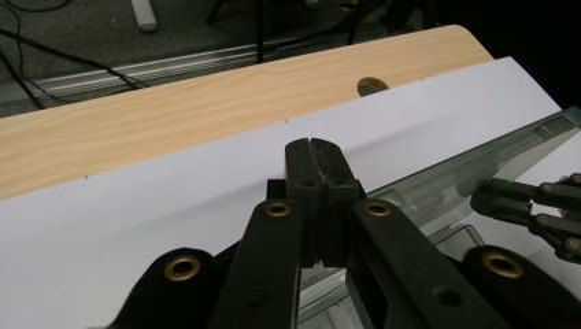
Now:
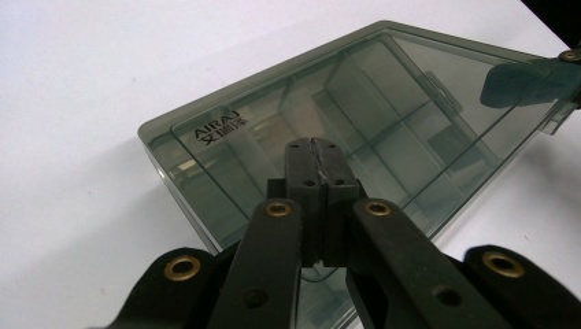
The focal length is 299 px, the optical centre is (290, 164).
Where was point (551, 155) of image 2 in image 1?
out of view
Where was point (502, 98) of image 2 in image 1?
moved
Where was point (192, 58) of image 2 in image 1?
hidden
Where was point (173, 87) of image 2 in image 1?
hidden
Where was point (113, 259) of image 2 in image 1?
out of view
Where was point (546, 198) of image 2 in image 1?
out of view
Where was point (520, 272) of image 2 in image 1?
on the gripper
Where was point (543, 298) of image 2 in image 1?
on the gripper
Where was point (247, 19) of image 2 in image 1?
hidden
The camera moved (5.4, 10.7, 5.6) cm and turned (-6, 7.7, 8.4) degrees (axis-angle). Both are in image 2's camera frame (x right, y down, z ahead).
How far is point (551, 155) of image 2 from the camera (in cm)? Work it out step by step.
Match in image 1: out of view, so can't triangulate
Estimated depth ≈ 29.3 cm
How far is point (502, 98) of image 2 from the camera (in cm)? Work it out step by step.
Match in image 1: it moved, so can't triangulate
Estimated depth ≈ 18.8 cm
